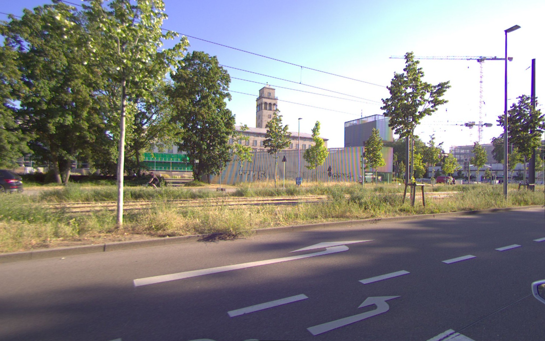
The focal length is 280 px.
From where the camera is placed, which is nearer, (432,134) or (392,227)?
(392,227)

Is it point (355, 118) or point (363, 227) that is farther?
point (355, 118)

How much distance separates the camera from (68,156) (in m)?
27.2

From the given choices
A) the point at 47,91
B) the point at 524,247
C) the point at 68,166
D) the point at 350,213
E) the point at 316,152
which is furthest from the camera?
the point at 316,152

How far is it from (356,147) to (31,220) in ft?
169

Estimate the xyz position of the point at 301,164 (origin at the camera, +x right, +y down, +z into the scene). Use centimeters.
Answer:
(456, -136, 4740)

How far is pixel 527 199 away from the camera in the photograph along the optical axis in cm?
1501

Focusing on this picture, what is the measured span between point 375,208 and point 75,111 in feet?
118

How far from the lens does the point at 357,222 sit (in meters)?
7.95

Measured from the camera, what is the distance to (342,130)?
63.2 meters

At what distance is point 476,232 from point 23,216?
34.9ft

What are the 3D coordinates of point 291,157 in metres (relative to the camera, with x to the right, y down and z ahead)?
(2.77, -2.39, 46.55)

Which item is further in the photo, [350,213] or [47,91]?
[47,91]

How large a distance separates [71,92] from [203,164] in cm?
1429

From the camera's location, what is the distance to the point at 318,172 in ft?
161

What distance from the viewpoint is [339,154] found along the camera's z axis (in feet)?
168

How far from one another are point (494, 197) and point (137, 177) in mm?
33288

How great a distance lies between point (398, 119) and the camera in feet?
36.5

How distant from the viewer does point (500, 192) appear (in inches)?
520

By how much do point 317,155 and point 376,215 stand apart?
32.6 meters

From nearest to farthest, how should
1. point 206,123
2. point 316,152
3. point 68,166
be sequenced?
point 68,166 < point 206,123 < point 316,152

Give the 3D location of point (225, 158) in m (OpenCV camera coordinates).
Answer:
(-6.48, -1.80, 36.96)

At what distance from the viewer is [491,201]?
13.2 meters
